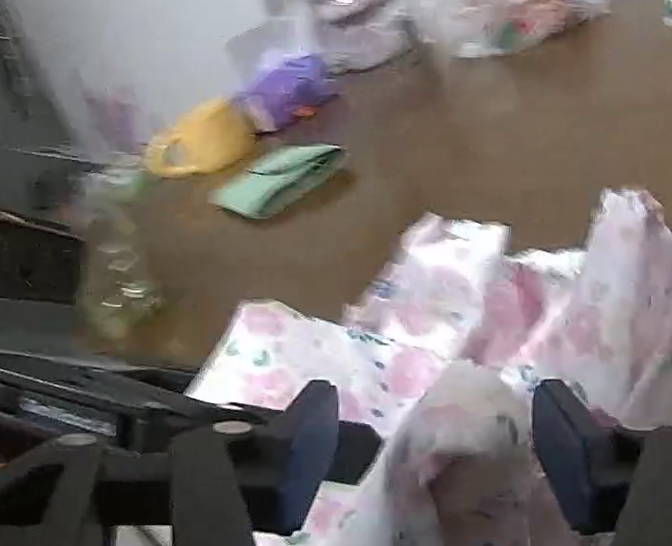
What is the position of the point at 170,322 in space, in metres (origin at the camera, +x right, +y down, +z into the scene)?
(-0.131, 0.040, 0.554)

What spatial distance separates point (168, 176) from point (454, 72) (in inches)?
17.38

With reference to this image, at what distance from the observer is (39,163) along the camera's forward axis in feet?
9.910

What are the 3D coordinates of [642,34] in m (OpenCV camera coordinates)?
(0.287, -0.226, 0.605)

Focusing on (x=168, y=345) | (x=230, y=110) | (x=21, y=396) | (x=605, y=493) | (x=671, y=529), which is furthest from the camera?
(x=230, y=110)

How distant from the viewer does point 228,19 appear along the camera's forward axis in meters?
1.588

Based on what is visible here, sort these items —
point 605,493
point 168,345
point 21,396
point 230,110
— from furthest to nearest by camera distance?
point 230,110
point 168,345
point 21,396
point 605,493

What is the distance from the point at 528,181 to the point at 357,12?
72.2 cm

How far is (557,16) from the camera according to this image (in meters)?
0.744

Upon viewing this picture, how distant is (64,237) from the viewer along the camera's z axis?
0.306 metres

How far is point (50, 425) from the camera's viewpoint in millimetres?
218

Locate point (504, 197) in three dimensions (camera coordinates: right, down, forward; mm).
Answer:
(108, -49, 450)

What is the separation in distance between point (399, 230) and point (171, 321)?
0.659ft

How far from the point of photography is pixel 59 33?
2.563 meters

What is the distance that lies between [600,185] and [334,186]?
29.2cm

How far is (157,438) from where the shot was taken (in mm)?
214

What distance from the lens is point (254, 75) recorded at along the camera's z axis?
1.028 meters

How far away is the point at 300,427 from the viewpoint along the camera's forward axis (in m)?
0.111

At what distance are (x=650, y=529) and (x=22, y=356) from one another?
0.798ft

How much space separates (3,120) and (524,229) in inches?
126.48

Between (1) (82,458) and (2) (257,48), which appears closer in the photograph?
(1) (82,458)

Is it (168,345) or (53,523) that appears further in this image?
(168,345)
